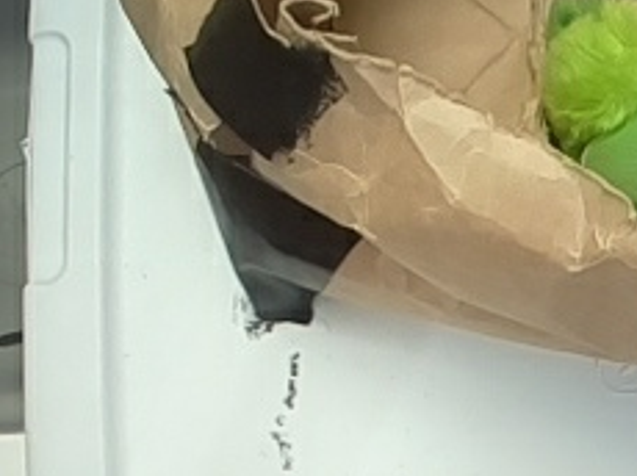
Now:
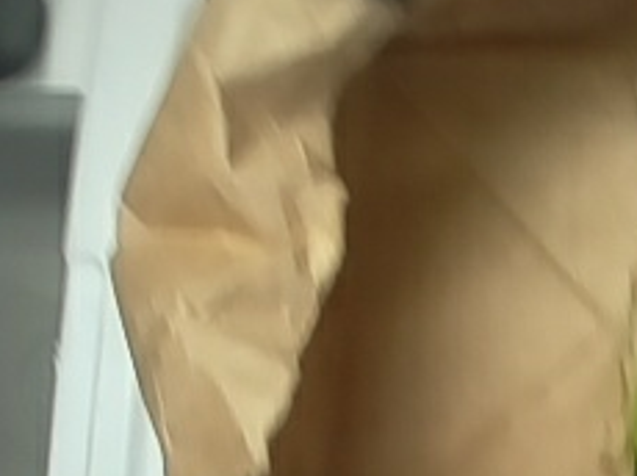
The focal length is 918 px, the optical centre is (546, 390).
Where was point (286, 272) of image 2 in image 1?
out of view
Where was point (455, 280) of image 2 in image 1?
[380, 14]
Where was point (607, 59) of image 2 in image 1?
out of view
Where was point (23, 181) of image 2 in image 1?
out of view
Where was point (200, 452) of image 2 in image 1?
out of view
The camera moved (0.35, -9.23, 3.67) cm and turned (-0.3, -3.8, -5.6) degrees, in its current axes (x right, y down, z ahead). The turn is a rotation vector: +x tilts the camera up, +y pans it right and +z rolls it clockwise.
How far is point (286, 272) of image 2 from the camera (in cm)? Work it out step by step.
Match in image 1: out of view, so can't triangulate
Depth ≈ 15.2 cm
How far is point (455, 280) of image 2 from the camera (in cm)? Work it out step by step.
Match in image 1: (380, 14)
Lens distortion: small
With the camera's turn undone = (380, 14) rotated by (0.3, 3.8, 5.6) degrees = (479, 0)
Parallax in y = 0 - 280 = -280 px
Pixels from centre = 0 - 390 = -390 px
Depth = (focal length × move down - pixels from centre × move ahead) / parallax = (918 × (-9.23) - (-390) × 3.67) / (-280) = (-8473.14 - (-1431.3)) / (-280) = -7041.84 / (-280) = 25.1 cm
